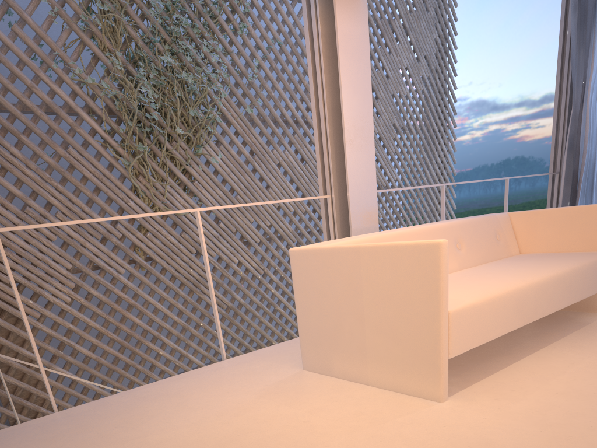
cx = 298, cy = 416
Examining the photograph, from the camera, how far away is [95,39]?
2.51 m

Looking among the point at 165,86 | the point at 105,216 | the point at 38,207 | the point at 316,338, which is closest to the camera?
the point at 316,338

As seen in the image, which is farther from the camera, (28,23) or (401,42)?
(401,42)

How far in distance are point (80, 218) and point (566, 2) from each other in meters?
2.84

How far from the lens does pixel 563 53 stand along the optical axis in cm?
265

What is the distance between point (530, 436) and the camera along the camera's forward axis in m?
0.89

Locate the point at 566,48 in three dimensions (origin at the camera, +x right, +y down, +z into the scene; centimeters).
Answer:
(146, -200, 261)

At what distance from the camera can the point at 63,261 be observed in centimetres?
254

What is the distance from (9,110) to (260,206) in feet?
5.18

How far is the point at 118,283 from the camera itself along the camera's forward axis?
164 inches

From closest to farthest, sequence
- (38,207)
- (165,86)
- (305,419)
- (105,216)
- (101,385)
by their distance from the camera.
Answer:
(305,419)
(101,385)
(38,207)
(165,86)
(105,216)

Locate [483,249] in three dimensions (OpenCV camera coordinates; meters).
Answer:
(0.63, -0.57, 1.65)

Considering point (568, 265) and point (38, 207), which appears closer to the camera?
point (568, 265)

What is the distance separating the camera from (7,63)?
2.21m

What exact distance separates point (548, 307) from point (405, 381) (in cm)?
50

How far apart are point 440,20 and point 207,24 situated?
2801 millimetres

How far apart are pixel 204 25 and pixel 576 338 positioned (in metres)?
2.89

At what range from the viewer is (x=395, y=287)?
1.08 m

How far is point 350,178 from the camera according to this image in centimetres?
172

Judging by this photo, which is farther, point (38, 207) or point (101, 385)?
point (38, 207)

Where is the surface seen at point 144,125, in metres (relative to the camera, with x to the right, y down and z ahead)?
(-0.87, -1.65, 2.72)

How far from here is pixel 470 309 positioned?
1072mm

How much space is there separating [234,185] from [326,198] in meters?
1.62
